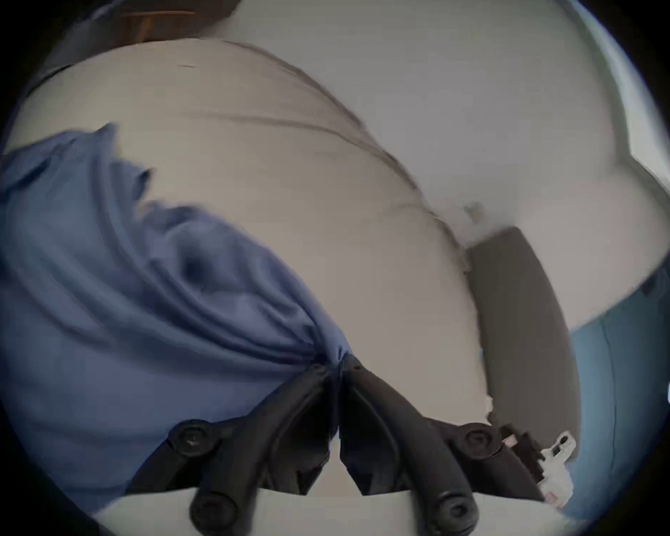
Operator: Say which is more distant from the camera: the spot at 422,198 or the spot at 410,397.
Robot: It's the spot at 422,198.
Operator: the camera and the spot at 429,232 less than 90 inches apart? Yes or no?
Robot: yes
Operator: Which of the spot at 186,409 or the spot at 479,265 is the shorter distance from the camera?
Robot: The spot at 186,409, it seems.
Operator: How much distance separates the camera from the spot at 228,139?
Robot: Estimated at 9.6 inches.
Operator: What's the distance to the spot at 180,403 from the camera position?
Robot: It's about 3.9 inches away.
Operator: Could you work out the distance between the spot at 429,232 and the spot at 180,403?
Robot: About 43.0 inches.
